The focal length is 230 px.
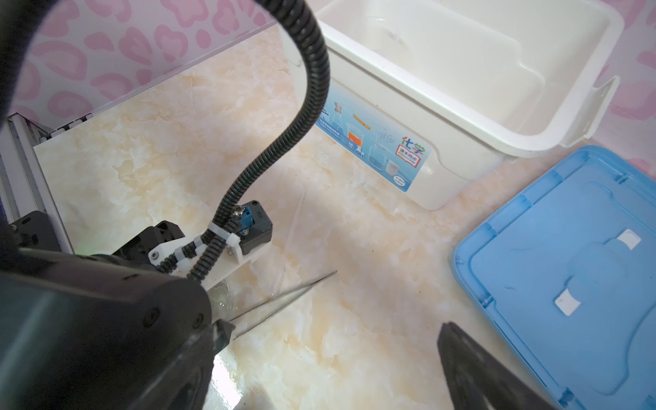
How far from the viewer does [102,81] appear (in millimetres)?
448

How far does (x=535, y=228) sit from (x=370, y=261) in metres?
0.23

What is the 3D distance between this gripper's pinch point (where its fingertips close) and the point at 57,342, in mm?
78

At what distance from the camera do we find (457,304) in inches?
11.12

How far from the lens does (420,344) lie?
0.871 ft

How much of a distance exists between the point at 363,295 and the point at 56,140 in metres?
0.54

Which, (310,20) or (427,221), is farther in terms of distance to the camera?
(427,221)

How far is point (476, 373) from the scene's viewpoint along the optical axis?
71 mm

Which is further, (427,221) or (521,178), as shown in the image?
(521,178)

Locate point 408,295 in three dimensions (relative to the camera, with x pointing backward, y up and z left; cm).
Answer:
(-28.7, -10.4, -10.2)

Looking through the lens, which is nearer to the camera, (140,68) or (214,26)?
(140,68)

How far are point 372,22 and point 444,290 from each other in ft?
1.35

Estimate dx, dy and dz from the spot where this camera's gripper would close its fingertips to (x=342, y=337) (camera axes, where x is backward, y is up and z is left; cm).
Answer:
(-17.4, -9.3, -2.0)

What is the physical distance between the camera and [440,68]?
0.37m

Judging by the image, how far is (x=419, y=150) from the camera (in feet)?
0.82

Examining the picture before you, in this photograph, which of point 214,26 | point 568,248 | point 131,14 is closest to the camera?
point 568,248

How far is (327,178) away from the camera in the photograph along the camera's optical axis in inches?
13.90

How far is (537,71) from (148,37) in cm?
65.8

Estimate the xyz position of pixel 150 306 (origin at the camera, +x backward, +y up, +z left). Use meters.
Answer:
(-0.082, -0.034, 0.063)

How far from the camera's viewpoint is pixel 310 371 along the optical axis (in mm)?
255

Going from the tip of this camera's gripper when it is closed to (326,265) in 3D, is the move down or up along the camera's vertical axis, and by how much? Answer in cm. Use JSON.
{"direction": "down", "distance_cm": 2.3}

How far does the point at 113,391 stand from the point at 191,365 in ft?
0.07

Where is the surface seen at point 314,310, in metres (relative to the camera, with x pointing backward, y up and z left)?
(-0.279, -0.119, 0.015)

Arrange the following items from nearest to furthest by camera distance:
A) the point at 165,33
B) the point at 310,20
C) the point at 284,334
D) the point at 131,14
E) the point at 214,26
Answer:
the point at 310,20 → the point at 284,334 → the point at 131,14 → the point at 165,33 → the point at 214,26

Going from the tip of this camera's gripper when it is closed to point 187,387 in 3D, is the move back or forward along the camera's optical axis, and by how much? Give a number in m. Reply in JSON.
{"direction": "back", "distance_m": 0.017}

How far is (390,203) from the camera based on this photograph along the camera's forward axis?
1.106 ft

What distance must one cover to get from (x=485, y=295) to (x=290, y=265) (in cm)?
24.6
